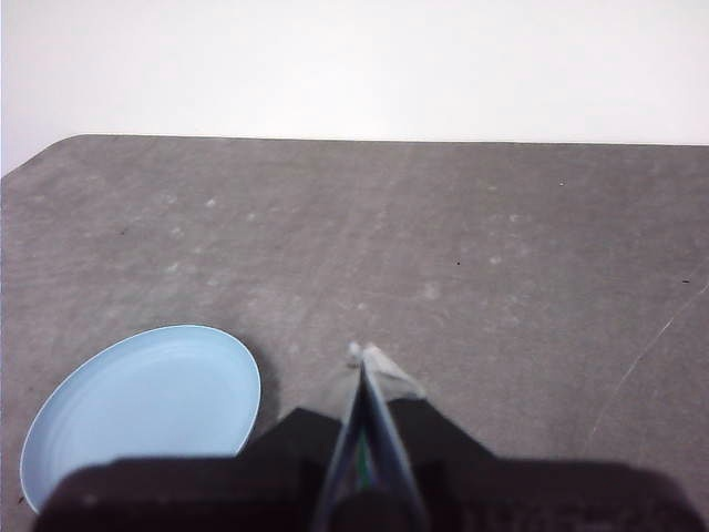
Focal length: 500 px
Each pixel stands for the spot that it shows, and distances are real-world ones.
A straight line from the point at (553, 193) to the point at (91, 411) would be 57.7 centimeters long.
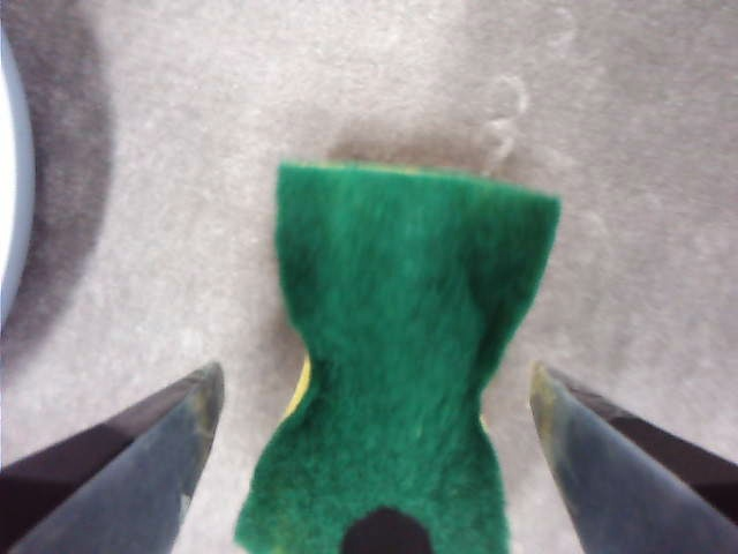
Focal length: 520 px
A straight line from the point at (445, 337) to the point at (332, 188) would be 4.2 centimeters long.
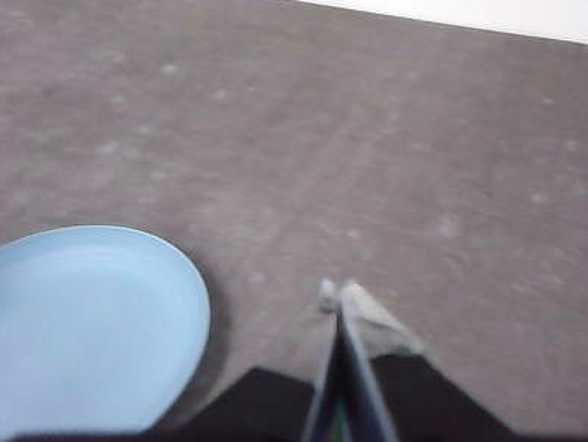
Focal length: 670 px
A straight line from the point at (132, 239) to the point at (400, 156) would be 24.5 centimeters long.
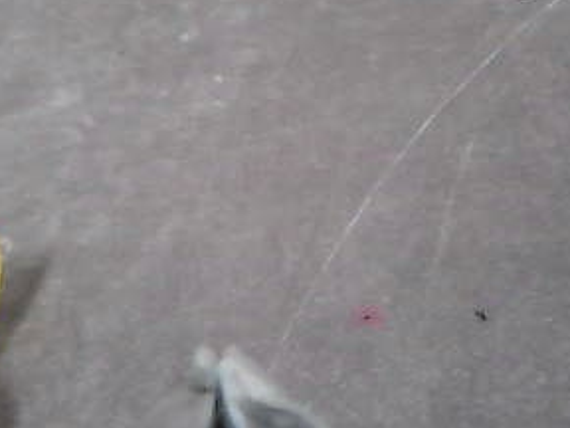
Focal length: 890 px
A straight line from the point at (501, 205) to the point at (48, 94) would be 26.2 centimeters long.
